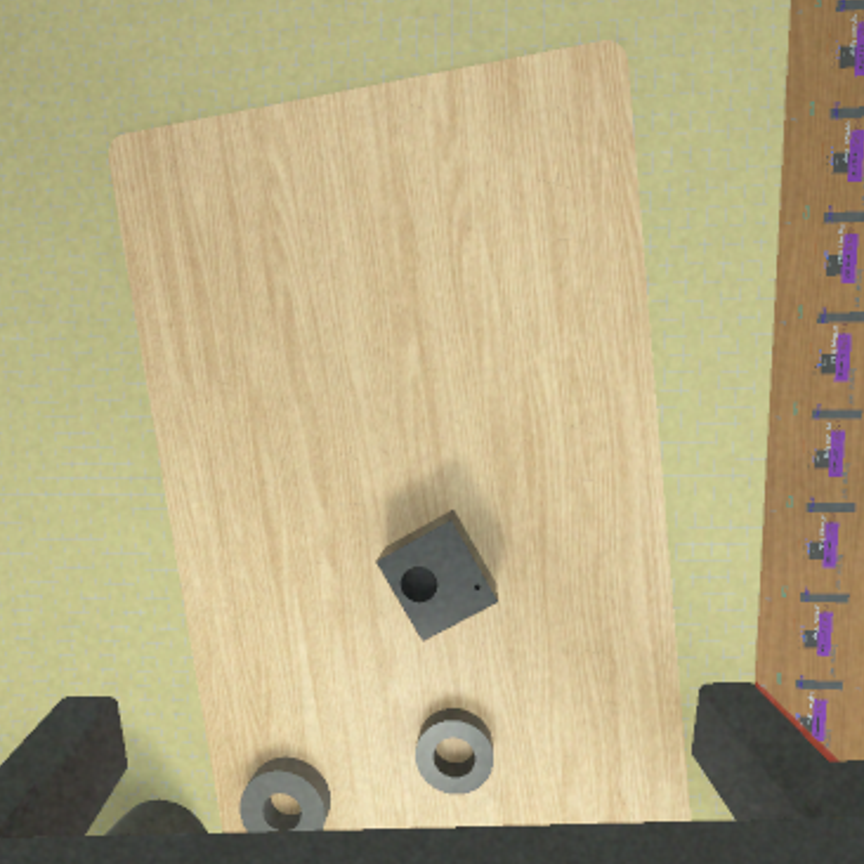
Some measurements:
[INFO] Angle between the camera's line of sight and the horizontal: 85 degrees
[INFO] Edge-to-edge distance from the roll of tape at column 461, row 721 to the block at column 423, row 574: 7 centimetres
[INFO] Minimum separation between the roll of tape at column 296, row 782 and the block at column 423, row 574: 16 centimetres
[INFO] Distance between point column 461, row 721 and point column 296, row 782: 14 centimetres
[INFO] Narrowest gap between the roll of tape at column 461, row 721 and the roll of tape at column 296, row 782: 8 centimetres
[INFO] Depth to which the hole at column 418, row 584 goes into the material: 3 centimetres
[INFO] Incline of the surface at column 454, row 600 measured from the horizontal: 0 degrees
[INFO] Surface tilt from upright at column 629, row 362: 90 degrees
